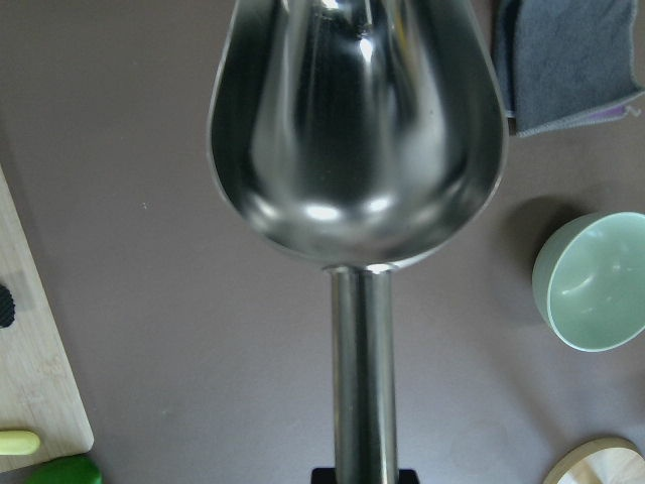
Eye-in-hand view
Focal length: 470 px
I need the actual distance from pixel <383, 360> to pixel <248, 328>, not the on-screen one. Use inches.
13.1 in
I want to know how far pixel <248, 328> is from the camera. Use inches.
16.6 in
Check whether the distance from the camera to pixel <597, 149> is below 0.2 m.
no
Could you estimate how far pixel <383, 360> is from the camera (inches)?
4.0 in
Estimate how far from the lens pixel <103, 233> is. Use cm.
37.3 cm
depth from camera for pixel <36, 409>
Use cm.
38.4 cm
